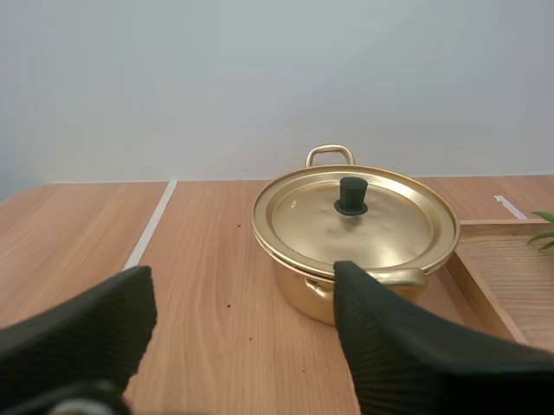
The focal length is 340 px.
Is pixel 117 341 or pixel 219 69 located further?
pixel 219 69

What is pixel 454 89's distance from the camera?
43.7cm

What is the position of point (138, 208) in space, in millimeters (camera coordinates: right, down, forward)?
(-188, 3, 437)

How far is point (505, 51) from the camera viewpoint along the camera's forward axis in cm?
41.4

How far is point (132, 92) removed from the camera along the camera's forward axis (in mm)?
431

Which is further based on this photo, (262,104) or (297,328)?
(262,104)

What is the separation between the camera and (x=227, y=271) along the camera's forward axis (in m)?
0.34

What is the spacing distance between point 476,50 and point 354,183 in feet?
0.94

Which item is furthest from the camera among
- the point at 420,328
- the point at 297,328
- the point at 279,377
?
the point at 297,328

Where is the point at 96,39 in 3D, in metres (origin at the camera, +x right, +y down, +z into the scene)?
(-0.223, -0.200, 0.397)

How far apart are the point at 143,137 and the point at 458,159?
0.45m

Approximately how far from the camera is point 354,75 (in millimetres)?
426

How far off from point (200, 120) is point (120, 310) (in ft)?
1.28

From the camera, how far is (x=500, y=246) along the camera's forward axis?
0.35 meters

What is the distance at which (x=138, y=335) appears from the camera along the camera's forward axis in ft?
0.36

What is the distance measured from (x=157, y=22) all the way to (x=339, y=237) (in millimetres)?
332

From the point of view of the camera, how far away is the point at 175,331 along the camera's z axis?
0.27m

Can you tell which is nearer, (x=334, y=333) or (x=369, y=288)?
(x=369, y=288)

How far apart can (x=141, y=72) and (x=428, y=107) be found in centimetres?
37.6

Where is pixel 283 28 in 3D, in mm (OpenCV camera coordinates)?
(0, -211, 395)

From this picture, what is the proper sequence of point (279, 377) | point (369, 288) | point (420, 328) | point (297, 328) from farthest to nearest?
point (297, 328) > point (279, 377) > point (369, 288) > point (420, 328)

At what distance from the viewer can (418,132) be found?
1.533 feet

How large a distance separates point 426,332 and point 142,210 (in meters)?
0.42
